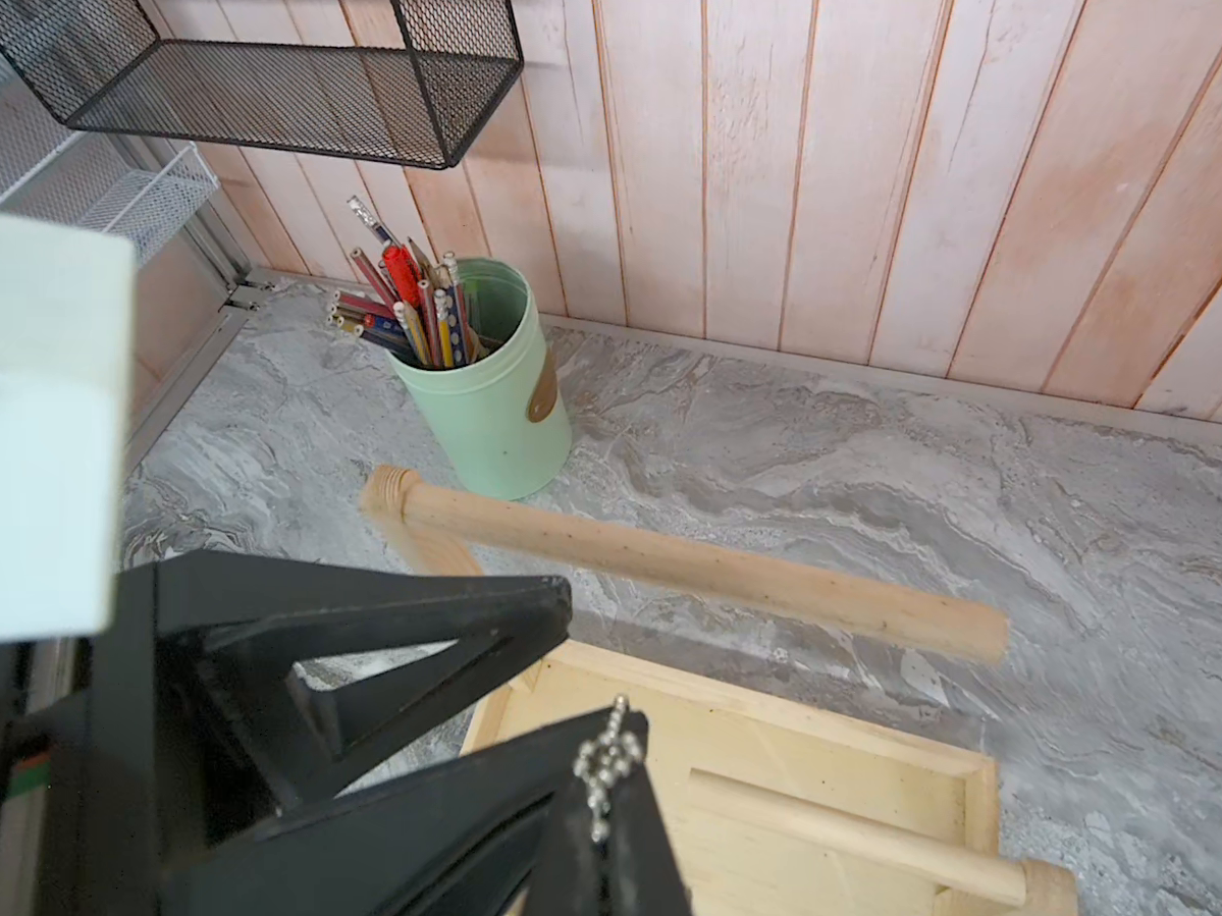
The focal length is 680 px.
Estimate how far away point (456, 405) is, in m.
0.464
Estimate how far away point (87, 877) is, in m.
0.085
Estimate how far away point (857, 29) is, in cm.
40.3
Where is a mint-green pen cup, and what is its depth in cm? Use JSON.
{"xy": [493, 409], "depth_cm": 47.4}
